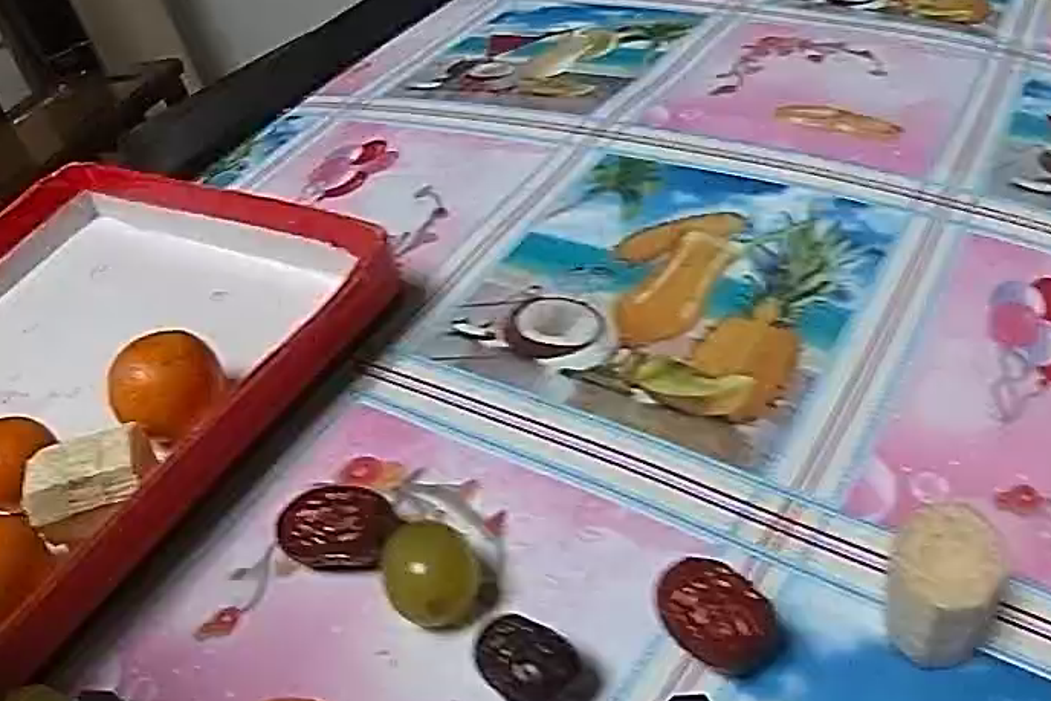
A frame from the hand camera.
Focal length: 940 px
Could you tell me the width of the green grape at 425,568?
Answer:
0.9 in
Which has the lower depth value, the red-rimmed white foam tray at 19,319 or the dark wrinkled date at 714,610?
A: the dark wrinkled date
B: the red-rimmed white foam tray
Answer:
A
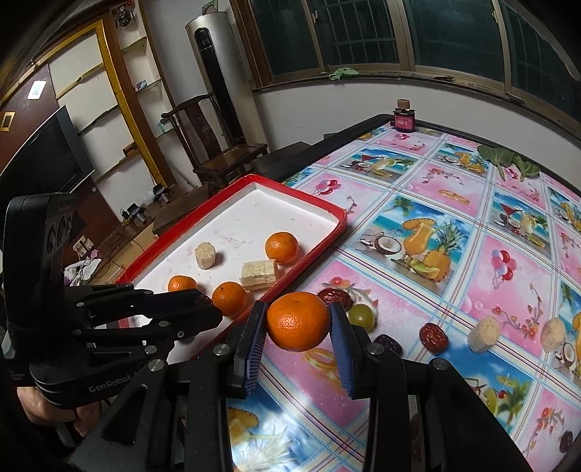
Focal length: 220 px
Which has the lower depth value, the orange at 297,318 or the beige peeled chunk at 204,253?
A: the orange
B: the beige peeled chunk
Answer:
A
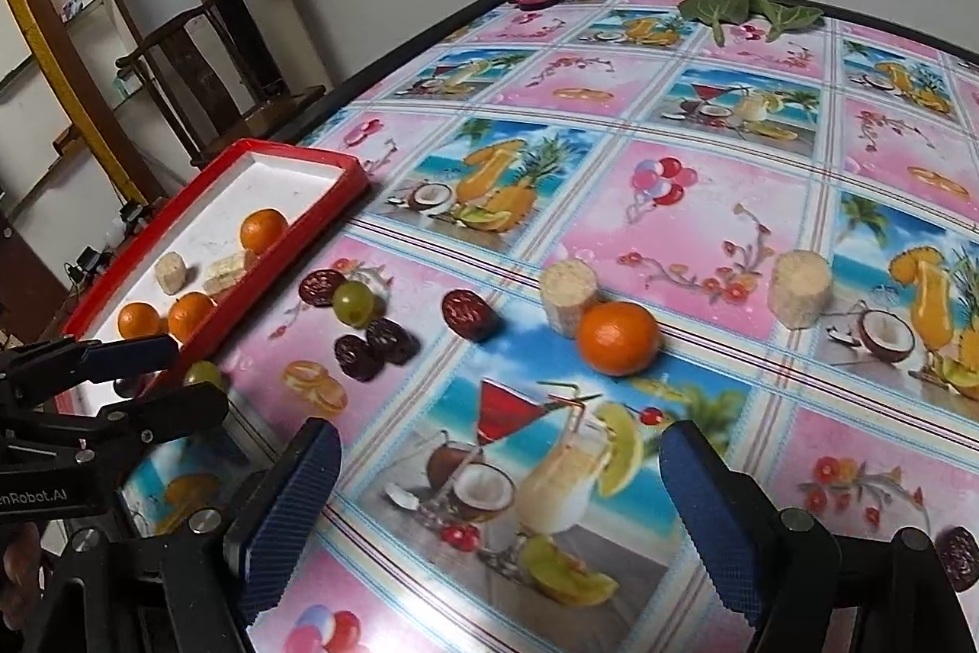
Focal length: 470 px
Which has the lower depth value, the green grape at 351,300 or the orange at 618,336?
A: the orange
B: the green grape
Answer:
A
